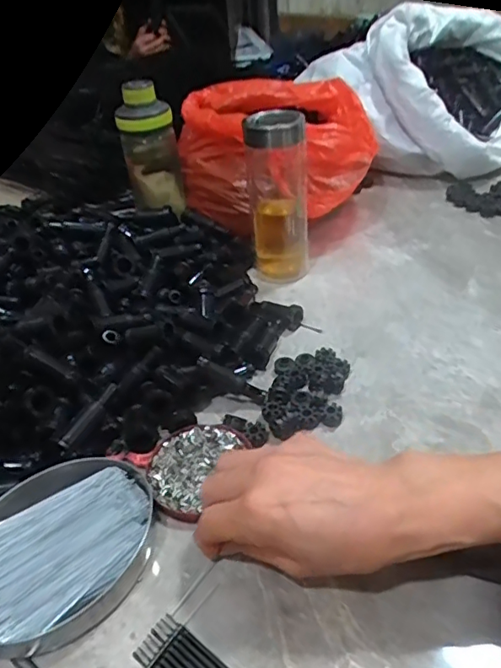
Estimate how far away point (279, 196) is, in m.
0.565
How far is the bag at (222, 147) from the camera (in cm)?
72.5
